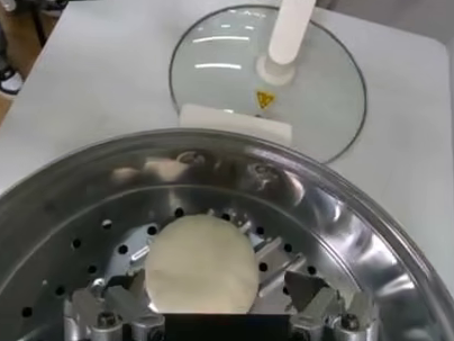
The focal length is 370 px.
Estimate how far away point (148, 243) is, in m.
0.27
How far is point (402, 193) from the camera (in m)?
0.49
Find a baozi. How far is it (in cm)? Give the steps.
Pixel: (200, 267)
Edges: (144, 263), (257, 263)
Apparent span = 257 - 144 = 113 px
Real span: about 7.4 cm
Distance = focal length * real span / apparent span = 370 * 7.4 / 113 = 24.2 cm
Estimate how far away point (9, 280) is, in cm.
24.5
